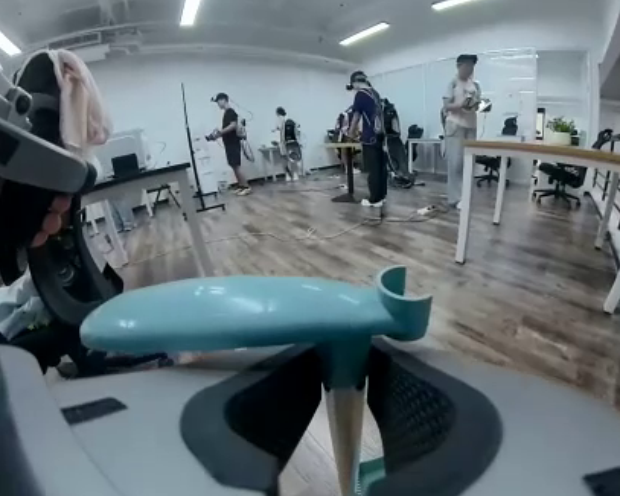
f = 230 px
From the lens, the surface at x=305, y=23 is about three hundred ninety-four centimetres away.
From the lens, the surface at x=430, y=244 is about one hundred fifty-eight centimetres away.
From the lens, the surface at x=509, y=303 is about eighty-nine centimetres away.
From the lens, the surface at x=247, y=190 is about four hundred seventeen centimetres away.
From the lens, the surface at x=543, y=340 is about sixty-six centimetres away.
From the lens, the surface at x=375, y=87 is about four hundred seventy-six centimetres away.
